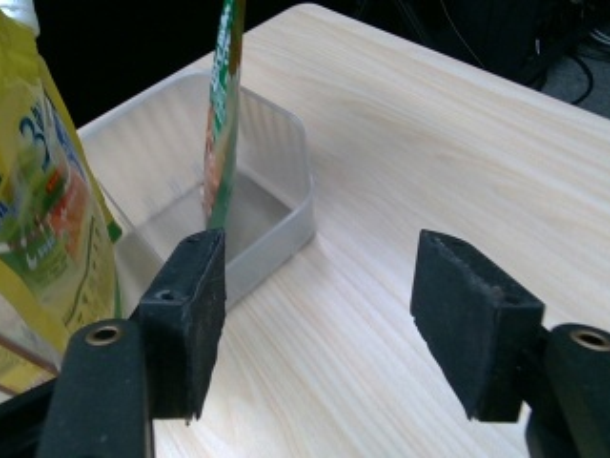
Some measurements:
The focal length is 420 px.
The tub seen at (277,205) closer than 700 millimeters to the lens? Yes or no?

Yes.

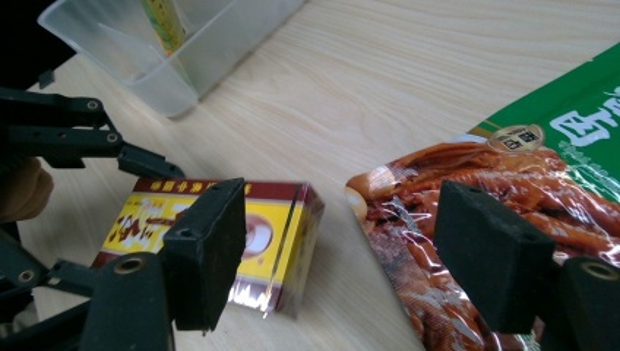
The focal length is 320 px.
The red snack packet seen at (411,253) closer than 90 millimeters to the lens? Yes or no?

No.

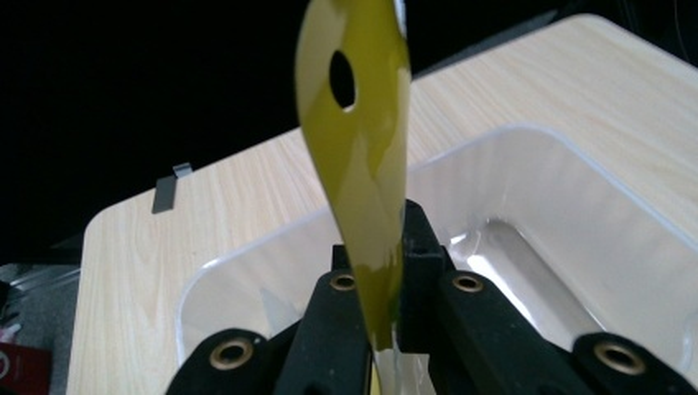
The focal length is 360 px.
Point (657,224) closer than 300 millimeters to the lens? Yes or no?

Yes.

